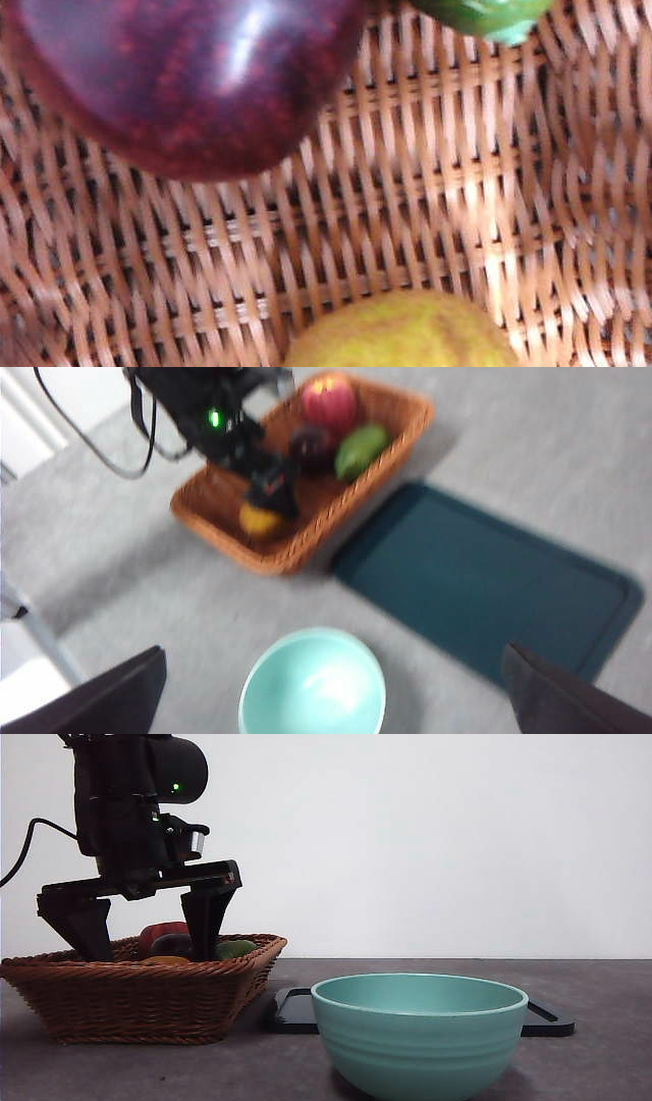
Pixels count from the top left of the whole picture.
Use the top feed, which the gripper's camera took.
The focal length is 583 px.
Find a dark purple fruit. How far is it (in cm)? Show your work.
Position in the image: (179, 43)
Opposite edges: (18, 60), (352, 60)
Span in the image = 352 − 18 = 334 px
Physical span ≈ 5.2 cm
Depth = focal length × physical span ÷ span in the image = 583 × 5.2 ÷ 334 = 9.1 cm
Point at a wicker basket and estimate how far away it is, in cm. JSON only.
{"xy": [450, 197], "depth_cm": 15.1}
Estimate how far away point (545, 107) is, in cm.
14.8
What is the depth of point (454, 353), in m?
0.110
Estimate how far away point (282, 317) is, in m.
0.153
